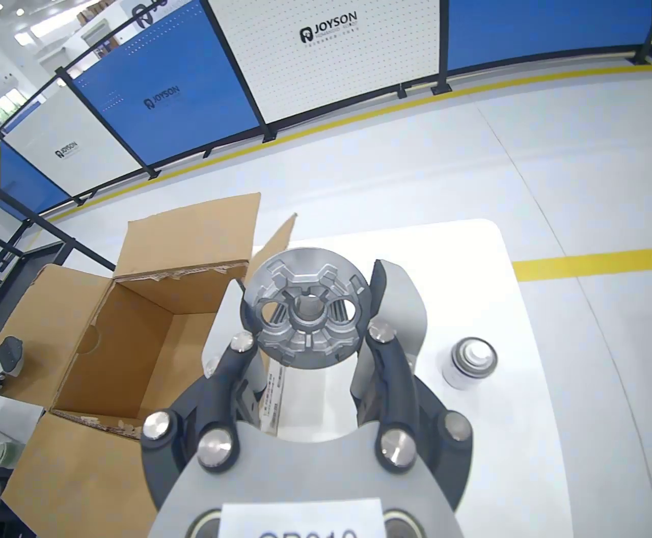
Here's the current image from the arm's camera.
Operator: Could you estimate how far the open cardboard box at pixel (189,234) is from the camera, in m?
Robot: 0.405 m
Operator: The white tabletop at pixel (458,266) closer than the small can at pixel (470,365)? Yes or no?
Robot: No
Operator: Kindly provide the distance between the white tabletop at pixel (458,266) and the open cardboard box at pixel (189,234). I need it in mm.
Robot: 449 mm
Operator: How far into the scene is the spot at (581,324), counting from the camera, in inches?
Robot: 31.7 in
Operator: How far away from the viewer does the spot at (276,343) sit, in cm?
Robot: 11.3 cm
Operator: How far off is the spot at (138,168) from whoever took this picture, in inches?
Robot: 102.7 in
